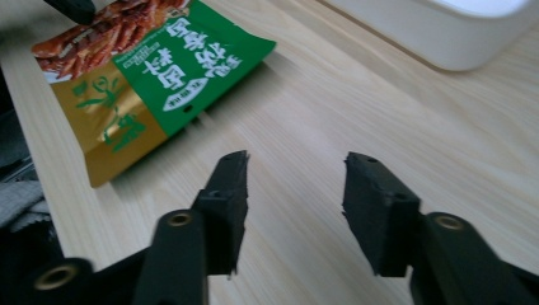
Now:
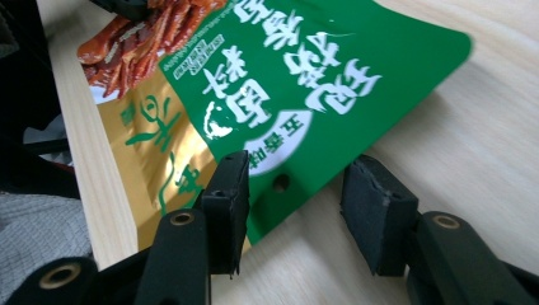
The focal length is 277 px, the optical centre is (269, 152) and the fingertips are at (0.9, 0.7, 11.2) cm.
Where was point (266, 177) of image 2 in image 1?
[180, 108]
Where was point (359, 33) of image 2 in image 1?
[235, 44]
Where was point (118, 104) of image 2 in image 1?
[71, 83]
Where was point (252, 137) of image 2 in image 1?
[172, 93]
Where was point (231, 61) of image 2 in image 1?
[163, 55]
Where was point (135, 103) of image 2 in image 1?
[87, 82]
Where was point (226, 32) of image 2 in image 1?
[161, 41]
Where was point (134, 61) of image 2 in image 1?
[89, 56]
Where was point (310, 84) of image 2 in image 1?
[209, 67]
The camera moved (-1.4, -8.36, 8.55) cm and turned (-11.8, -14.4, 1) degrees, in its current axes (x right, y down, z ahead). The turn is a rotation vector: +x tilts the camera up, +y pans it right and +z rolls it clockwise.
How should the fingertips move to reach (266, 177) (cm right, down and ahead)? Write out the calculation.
Same point in image 1: (180, 108)
Lens distortion: small
Without the rotation = (180, 108) rotated by (11.8, 14.4, -1) degrees = (249, 51)
Shift in y = 51 − 177 = -126 px
Pixels from centre = 51 − 152 = -101 px
Depth = (focal length × move down − pixels from centre × move ahead) ÷ shift = (277 × (-8.36) − (-101) × 8.55) ÷ (-126) = (-2315.72 − (-863.55)) ÷ (-126) = -1452.17 ÷ (-126) = 11.5 cm
Right of the camera = (x − centre x) × depth ÷ focal length = (266 − 269) × 11.5 ÷ 277 = -0.1 cm
Down from the camera = (y − centre y) × depth ÷ focal length = (177 − 152) × 11.5 ÷ 277 = 1.0 cm
From the fingertips = (right, down, depth) − fingertips = (-0.1, 1.0, 11.5) − (0.9, 0.7, 11.2) = (-1.0, 0.3, 0.3) cm
Is that point where the fingertips would close? yes
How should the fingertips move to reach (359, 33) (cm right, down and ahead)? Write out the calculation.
Same point in image 1: (235, 44)
Lens distortion: small
Without the rotation = (235, 44) rotated by (11.8, 14.4, -1) degrees = (303, -29)
Shift in y = -29 − 33 = -62 px
Pixels from centre = -29 − 152 = -181 px
Depth = (focal length × move down − pixels from centre × move ahead) ÷ shift = (277 × (-8.36) − (-181) × 8.55) ÷ (-62) = (-2315.72 − (-1547.55)) ÷ (-62) = -768.17 ÷ (-62) = 12.4 cm
Right of the camera = (x − centre x) × depth ÷ focal length = (359 − 269) × 12.4 ÷ 277 = 4.0 cm
Down from the camera = (y − centre y) × depth ÷ focal length = (33 − 152) × 12.4 ÷ 277 = -5.3 cm
From the fingertips = (right, down, depth) − fingertips = (4.0, -5.3, 12.4) − (0.9, 0.7, 11.2) = (3.1, -6.0, 1.2) cm
Is that point where the fingertips would close? no
